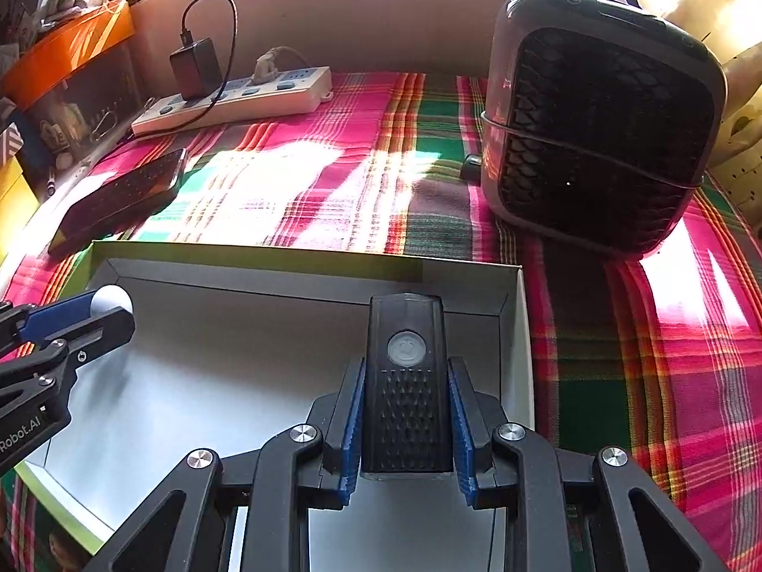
Operator: Which of the round button at (407, 348) or the black charger has the larger y coordinate if y increases upward in the image?
(1) the round button
(2) the black charger
Robot: 2
Operator: As a shutter curtain closes across the frame starting from the left, which is hidden last, the dark desk fan or the black phone?
(1) the dark desk fan
(2) the black phone
Robot: 1
Operator: Suppose the dark desk fan is rotated so it points at the black charger. Does it then point left or right in the camera's view?
(1) left
(2) right
Robot: 1
Operator: If you cut the photo vertically between the black charger and the round button at (407, 348), would the round button at (407, 348) be on the right-hand piece?
(1) yes
(2) no
Robot: 1
Operator: Seen from the camera, in which direction would pushing the round button at (407, 348) sideways first bring it nearer to the black phone: left or right?
(1) left
(2) right
Robot: 1
Operator: If each object's y is its pixel distance from the top edge of the image, which is farther from zero, the round button at (407, 348) or the black charger?
(1) the black charger
(2) the round button
Robot: 2
